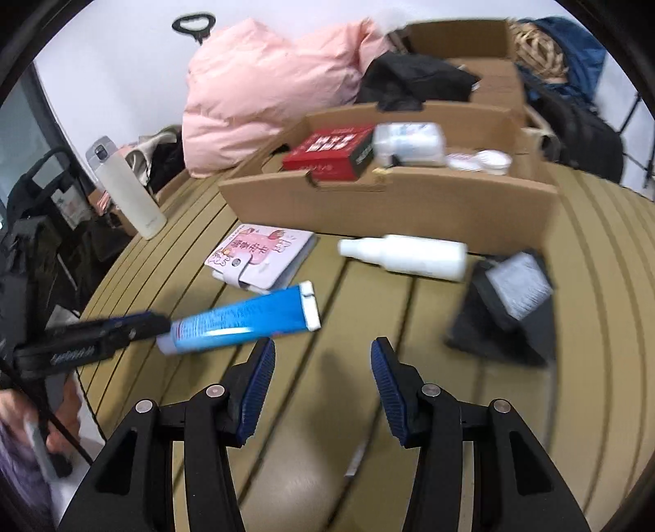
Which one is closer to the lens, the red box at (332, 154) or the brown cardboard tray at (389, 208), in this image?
the brown cardboard tray
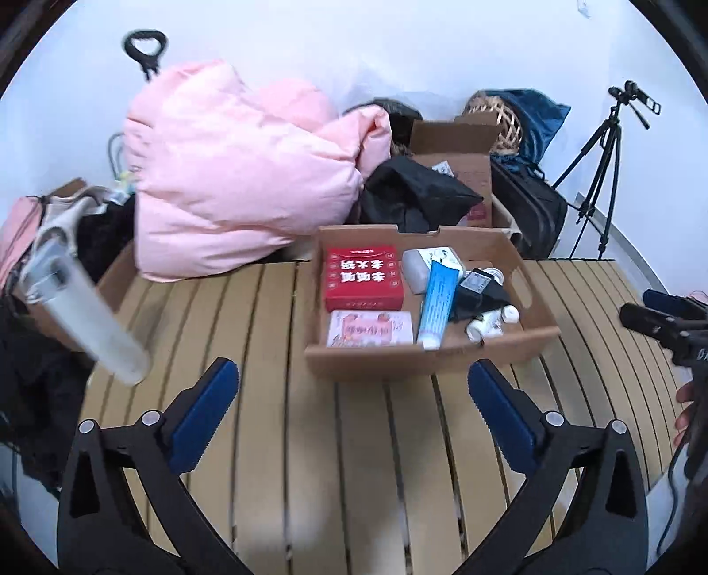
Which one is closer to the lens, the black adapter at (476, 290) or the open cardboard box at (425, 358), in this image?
the open cardboard box
